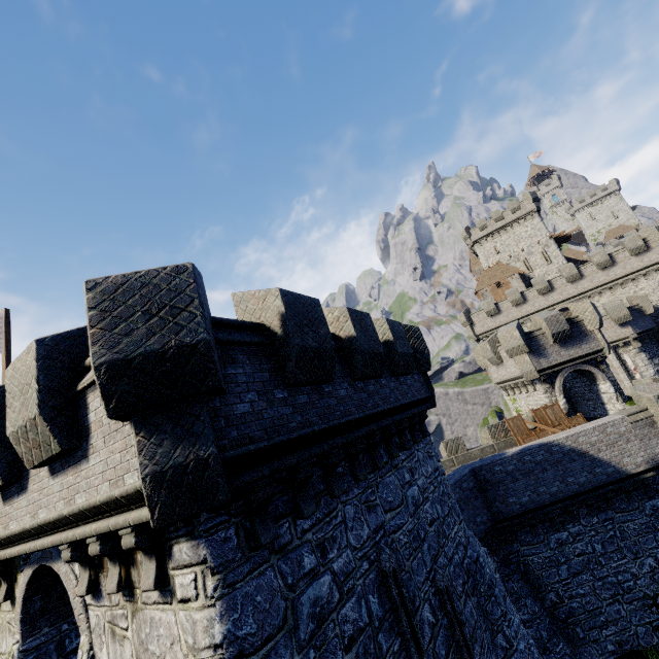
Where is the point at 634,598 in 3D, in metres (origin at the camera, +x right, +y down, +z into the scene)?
(14.04, 12.38, 15.15)

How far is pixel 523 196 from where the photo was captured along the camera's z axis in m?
51.5

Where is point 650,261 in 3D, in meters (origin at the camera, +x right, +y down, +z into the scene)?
(33.07, -7.06, 33.97)

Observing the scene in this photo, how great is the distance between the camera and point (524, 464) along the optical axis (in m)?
16.5

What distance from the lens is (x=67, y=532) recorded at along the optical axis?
5.29 meters

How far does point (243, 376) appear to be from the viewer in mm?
5211

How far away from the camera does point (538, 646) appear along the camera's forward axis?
14.0 metres

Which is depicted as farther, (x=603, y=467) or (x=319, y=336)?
(x=603, y=467)

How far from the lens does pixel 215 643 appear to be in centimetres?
398

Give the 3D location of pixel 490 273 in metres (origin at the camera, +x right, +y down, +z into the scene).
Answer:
(25.63, -8.93, 52.41)

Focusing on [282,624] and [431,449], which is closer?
[282,624]

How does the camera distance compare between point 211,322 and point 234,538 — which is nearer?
point 234,538

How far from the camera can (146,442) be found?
4.02 metres

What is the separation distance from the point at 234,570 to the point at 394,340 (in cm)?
730

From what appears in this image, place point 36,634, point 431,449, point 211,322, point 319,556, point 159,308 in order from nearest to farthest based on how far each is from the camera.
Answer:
point 159,308 → point 211,322 → point 319,556 → point 36,634 → point 431,449

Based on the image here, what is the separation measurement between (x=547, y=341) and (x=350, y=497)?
21.2m

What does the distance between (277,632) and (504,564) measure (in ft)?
52.6

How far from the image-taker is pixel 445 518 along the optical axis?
399 inches

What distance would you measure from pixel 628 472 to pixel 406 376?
14.1 metres

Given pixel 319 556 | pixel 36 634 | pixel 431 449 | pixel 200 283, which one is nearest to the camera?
pixel 200 283

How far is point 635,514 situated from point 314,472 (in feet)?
62.7

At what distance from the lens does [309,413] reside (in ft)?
20.2

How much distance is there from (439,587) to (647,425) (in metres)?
16.0
